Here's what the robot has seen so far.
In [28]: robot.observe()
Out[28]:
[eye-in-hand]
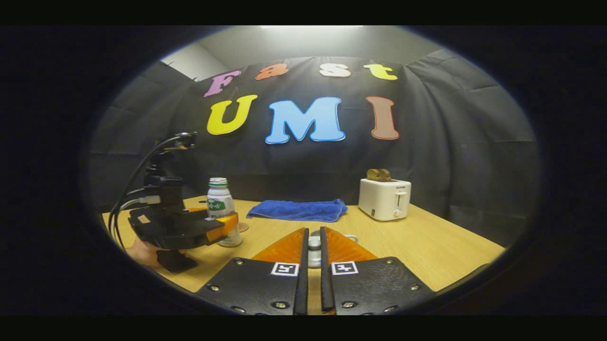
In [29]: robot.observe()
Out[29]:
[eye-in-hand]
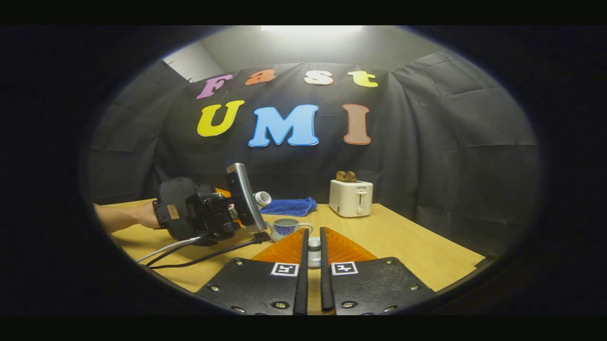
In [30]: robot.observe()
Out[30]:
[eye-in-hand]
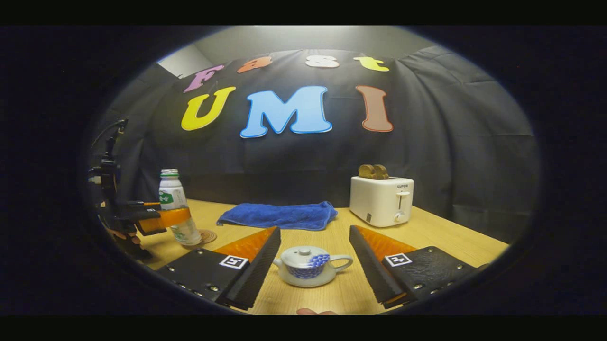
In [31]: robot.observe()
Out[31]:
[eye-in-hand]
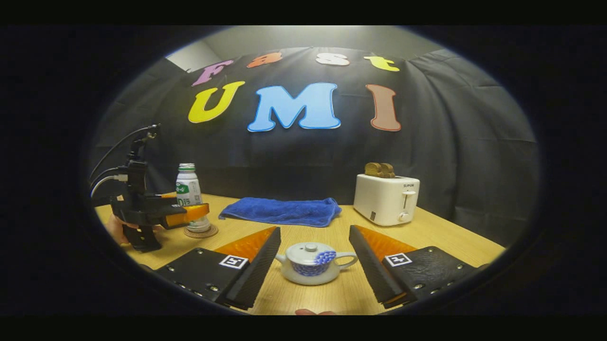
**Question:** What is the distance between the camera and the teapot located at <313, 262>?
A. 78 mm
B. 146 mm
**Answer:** B

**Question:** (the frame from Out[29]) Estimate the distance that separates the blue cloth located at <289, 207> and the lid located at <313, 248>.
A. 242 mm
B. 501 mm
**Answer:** B

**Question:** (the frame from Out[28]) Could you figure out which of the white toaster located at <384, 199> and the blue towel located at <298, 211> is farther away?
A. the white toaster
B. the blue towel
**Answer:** B

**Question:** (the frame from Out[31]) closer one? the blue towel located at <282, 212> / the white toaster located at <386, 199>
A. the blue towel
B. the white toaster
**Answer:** B

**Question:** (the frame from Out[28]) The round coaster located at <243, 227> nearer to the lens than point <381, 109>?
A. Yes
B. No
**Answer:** A

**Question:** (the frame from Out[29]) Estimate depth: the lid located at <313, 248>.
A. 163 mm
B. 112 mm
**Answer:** B

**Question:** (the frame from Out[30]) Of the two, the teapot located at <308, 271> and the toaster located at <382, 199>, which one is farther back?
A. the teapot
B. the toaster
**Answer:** B

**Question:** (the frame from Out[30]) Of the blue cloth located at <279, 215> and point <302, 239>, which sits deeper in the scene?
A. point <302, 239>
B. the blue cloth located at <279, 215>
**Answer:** B

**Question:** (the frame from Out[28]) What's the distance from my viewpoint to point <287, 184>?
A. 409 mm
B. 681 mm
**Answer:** B

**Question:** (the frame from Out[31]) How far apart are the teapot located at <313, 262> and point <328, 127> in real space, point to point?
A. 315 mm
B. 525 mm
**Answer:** B

